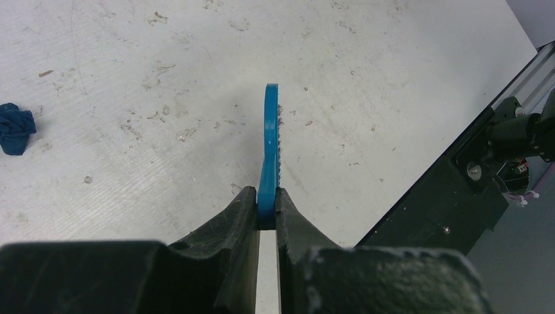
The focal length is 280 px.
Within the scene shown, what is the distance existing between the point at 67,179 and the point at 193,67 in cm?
16.9

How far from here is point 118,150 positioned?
27.9cm

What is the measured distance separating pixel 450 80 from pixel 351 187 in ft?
0.859

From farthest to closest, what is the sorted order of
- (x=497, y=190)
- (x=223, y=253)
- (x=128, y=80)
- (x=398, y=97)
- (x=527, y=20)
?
(x=527, y=20)
(x=497, y=190)
(x=398, y=97)
(x=128, y=80)
(x=223, y=253)

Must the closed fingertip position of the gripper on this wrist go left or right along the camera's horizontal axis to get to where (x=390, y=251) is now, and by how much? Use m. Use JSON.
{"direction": "right", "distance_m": 0.019}

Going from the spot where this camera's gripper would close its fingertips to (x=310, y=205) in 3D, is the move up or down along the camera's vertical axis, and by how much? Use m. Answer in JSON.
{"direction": "down", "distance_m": 0.036}

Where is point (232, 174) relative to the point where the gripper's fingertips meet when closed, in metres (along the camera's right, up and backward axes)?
(-0.043, 0.001, -0.164)

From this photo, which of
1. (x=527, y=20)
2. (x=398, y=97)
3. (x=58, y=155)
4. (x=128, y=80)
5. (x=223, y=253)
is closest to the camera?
(x=223, y=253)

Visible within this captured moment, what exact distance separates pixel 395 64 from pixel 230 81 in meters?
0.252

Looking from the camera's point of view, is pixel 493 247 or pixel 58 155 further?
pixel 493 247

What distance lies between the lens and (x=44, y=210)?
0.252 metres

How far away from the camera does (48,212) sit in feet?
0.828

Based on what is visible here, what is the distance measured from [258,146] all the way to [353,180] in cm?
13.1

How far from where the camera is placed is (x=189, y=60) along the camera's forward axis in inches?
12.43

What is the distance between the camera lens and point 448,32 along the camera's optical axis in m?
0.467

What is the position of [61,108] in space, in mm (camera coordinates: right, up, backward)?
(-206, 49, -268)

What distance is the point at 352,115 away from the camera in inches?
14.87

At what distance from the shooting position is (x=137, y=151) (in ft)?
0.935

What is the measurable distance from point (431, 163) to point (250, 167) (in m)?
0.272

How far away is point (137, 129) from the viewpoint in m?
0.288

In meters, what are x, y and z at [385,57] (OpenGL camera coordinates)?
(0.160, 0.151, -0.413)

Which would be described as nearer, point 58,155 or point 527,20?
point 58,155

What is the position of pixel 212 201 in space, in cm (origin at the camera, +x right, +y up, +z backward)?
(-6.8, -4.4, -30.2)

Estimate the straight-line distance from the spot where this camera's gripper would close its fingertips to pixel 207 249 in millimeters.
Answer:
79

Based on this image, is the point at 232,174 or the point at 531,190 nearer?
the point at 232,174

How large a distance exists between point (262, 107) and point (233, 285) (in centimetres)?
27.9

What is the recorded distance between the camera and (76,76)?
0.276 m
